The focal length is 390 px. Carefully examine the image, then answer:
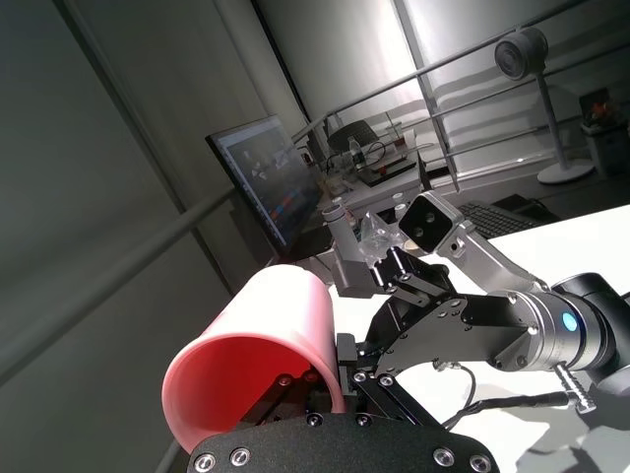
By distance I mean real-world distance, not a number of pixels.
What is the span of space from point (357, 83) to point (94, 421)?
2.826 m

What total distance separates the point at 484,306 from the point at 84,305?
64.5cm

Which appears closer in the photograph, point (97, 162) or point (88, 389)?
point (88, 389)

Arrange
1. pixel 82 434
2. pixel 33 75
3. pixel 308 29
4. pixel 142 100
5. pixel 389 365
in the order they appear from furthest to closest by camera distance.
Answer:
pixel 308 29 > pixel 142 100 > pixel 33 75 > pixel 82 434 > pixel 389 365

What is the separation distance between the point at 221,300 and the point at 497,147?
2.491 metres

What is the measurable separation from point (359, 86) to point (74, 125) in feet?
7.776

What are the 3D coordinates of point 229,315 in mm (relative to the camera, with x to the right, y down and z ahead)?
(-31, 31, 147)

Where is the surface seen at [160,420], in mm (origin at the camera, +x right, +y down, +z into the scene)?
(-385, 471, 978)

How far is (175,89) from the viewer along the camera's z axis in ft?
5.356

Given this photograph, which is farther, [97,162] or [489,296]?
[97,162]

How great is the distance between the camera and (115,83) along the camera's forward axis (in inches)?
50.73

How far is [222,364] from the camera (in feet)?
0.594

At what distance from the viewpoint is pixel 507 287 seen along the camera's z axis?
315 mm

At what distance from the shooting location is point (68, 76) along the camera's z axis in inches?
43.66

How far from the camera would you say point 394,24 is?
2.731 meters

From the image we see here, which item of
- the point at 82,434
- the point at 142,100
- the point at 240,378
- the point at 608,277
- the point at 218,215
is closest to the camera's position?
the point at 240,378

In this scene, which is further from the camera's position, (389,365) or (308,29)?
(308,29)

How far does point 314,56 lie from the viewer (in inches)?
118.84

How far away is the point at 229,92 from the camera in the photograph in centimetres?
215.4

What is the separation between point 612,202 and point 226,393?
99.09 inches

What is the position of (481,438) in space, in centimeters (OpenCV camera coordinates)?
(16.9, 20.0, 37.9)

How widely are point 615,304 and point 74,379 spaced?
0.934m

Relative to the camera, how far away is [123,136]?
4.048 feet
